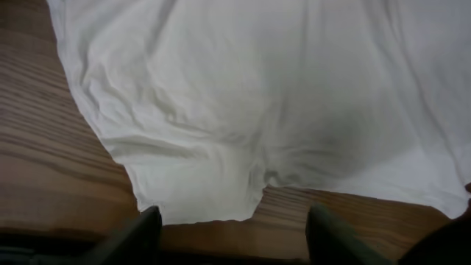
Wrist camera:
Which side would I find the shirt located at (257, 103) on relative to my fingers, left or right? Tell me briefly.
right
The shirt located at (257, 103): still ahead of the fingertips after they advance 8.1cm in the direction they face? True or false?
true
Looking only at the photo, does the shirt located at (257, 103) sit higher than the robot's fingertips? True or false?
true
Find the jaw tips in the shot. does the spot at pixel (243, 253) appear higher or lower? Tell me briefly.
The spot at pixel (243, 253) is lower in the shot.
